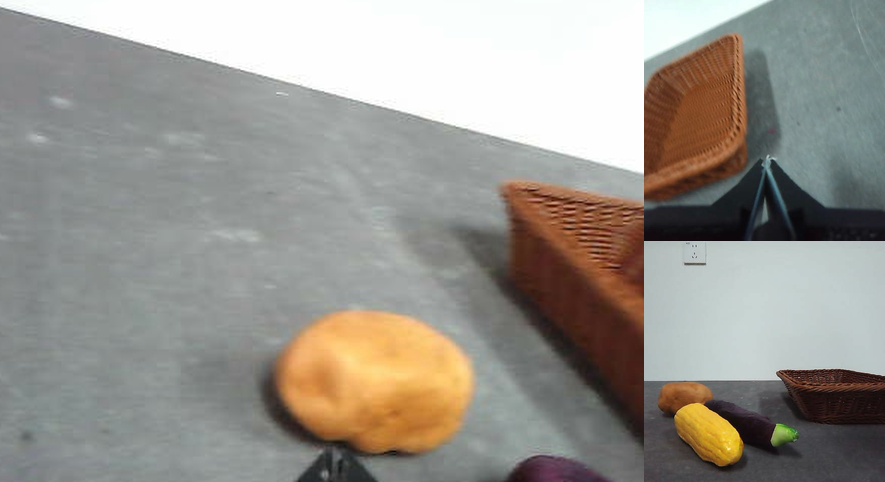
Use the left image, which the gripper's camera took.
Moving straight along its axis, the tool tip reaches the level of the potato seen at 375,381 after 0.133 m.
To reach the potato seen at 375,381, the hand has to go right.
